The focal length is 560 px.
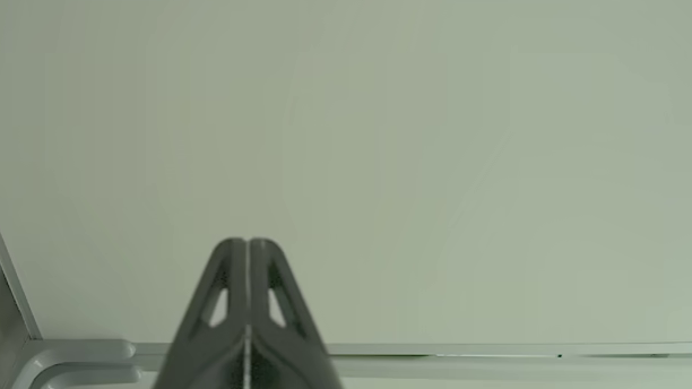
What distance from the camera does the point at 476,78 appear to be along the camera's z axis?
63.7 cm

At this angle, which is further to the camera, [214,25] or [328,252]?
[328,252]

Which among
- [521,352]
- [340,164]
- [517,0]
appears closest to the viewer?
[517,0]

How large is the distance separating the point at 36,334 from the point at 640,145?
0.865 m

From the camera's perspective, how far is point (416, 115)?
26.01 inches

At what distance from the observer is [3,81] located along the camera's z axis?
1.954 feet

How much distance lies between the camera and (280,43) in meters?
0.613

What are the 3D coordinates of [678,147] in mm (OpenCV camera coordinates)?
(358, -50, 683)

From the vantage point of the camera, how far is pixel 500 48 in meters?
0.619

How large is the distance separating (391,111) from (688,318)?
0.524m

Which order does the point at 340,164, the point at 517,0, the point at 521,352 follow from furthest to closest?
the point at 521,352 > the point at 340,164 > the point at 517,0

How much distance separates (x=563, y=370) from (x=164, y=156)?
2.104ft

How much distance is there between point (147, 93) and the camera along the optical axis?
0.625m

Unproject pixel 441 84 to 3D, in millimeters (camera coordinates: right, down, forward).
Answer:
(100, -120, 641)

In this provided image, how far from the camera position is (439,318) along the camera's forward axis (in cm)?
82.8

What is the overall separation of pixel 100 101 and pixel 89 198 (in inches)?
5.61

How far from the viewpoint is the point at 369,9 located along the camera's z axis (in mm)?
601

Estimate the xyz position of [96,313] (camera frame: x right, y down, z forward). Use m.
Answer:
(-0.381, 0.184, 0.792)

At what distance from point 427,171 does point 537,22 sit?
0.194 meters

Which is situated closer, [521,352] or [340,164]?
[340,164]

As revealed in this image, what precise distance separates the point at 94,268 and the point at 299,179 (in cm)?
33.1

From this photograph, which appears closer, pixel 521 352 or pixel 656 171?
pixel 656 171

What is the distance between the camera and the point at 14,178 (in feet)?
2.164
